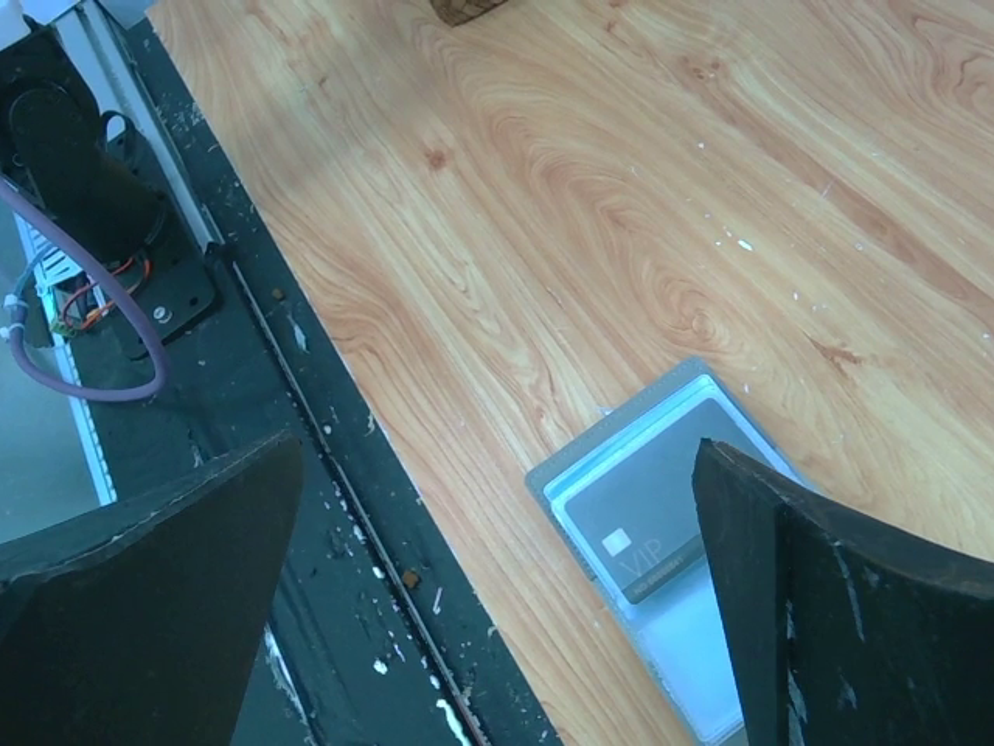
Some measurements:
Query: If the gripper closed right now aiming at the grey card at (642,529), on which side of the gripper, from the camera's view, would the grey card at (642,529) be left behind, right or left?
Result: right
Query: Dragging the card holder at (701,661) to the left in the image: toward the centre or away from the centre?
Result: toward the centre
